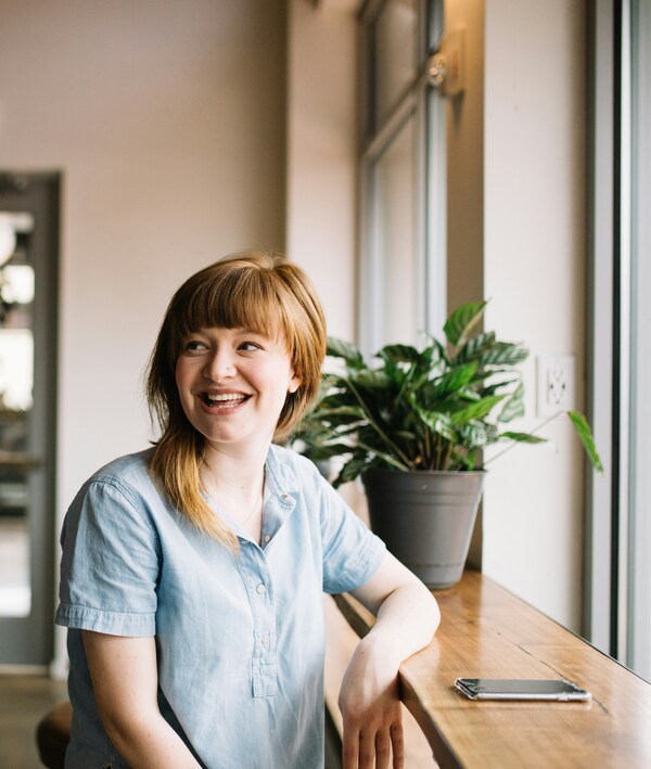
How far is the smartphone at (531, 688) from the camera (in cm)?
104.4
